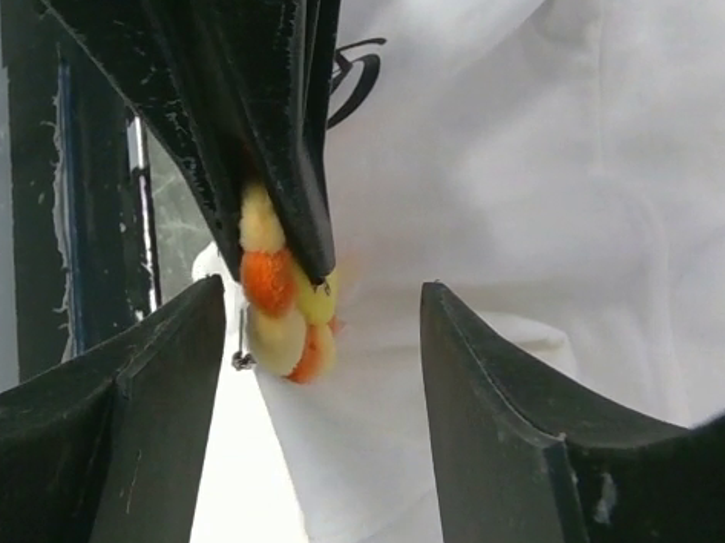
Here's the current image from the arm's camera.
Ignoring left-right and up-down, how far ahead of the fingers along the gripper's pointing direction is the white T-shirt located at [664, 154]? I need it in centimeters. 8.0
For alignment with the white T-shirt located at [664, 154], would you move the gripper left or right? right
